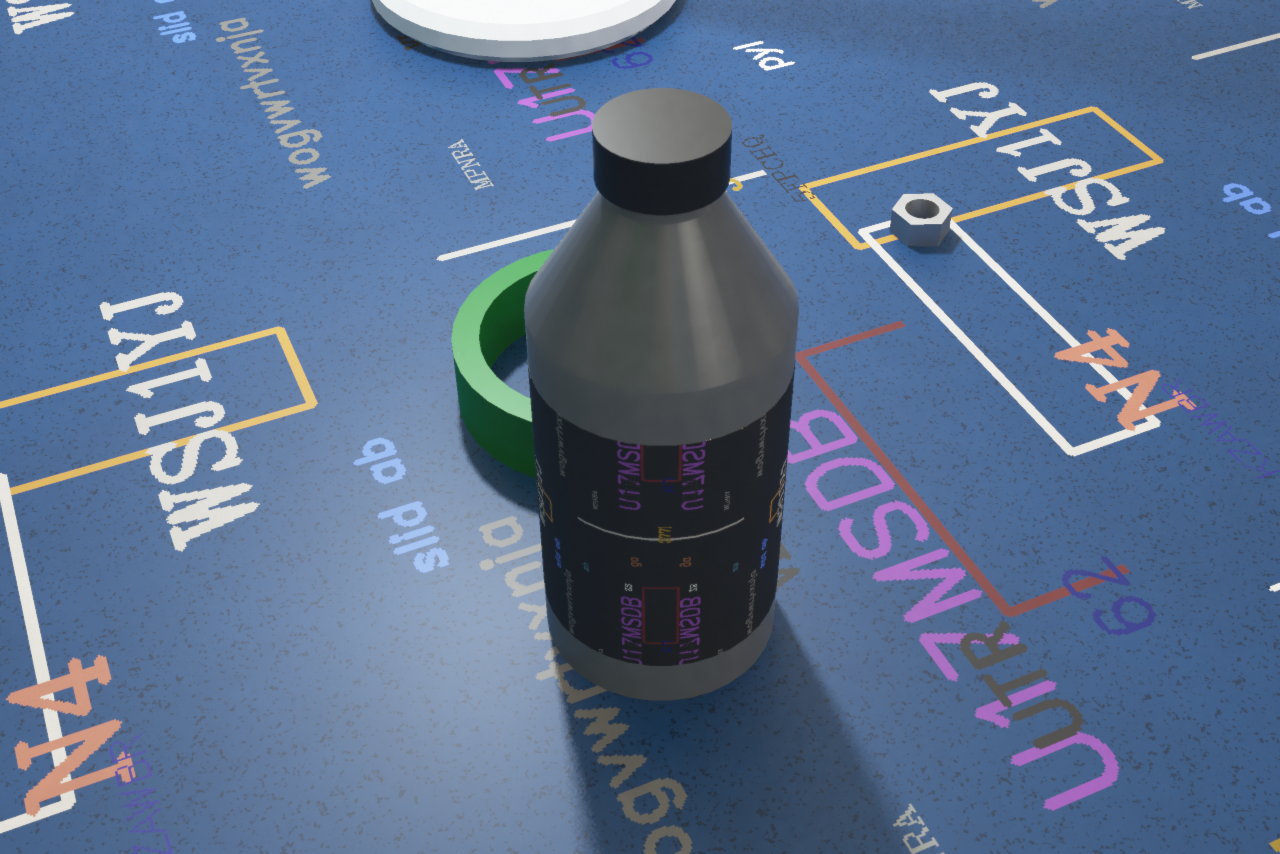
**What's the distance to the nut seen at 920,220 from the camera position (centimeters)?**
55.7 centimetres

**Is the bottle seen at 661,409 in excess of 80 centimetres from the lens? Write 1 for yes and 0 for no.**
0

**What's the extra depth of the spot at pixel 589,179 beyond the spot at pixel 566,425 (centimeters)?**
23.9 centimetres

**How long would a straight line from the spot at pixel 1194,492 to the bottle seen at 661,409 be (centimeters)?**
21.0 centimetres

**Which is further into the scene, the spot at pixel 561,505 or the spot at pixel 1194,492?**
the spot at pixel 1194,492

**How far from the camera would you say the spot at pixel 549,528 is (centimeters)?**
39.3 centimetres

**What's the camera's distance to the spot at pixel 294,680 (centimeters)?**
41.9 centimetres

